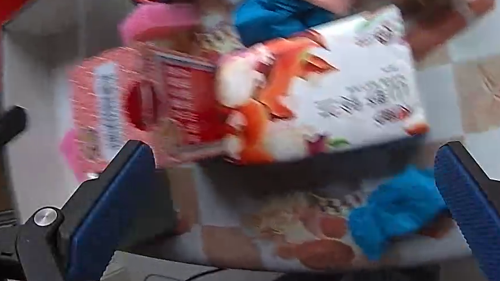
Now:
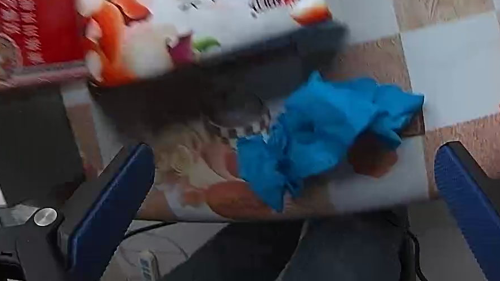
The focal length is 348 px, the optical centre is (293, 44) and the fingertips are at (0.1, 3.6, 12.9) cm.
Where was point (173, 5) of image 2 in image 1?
[315, 111]
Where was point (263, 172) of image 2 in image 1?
[371, 232]
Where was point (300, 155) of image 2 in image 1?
[388, 221]
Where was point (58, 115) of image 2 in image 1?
[163, 176]
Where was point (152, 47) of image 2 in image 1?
[292, 139]
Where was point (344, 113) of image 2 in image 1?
[432, 194]
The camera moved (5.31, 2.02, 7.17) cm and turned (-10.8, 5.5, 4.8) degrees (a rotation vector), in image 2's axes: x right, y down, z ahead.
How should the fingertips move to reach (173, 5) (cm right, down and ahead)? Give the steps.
Same point in image 1: (315, 111)
Lens distortion: small
With the camera's turn undone = (315, 111) rotated by (10.8, -5.5, -4.8) degrees = (284, 44)
Shift in x = 284 - 173 = 111 px
Pixels from centre = 284 - 293 = -9 px
Depth = (focal length * move right - pixels from centre * move ahead) / shift = (348 * 5.31 - (-9) * 7.17) / 111 = (1847.88 - (-64.53)) / 111 = 1912.41 / 111 = 17.2 cm
Right of the camera: about -6.2 cm
Down from the camera: about -2.0 cm
Offset = (right, down, depth) - fingertips = (-6.2, -2.0, 17.2) - (0.1, 3.6, 12.9) = (-6.3, -5.6, 4.3) cm
Is that point where the fingertips would close? no
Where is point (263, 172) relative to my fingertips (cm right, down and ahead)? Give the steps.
Same point in image 1: (371, 232)
Lens distortion: too large to triangulate
Depth: about 16.0 cm
Right of the camera: about -1.4 cm
Down from the camera: about 6.2 cm
Offset = (right, down, depth) - fingertips = (-1.4, 6.2, 16.0) - (0.1, 3.6, 12.9) = (-1.5, 2.6, 3.1) cm
Is that point where the fingertips would close? no
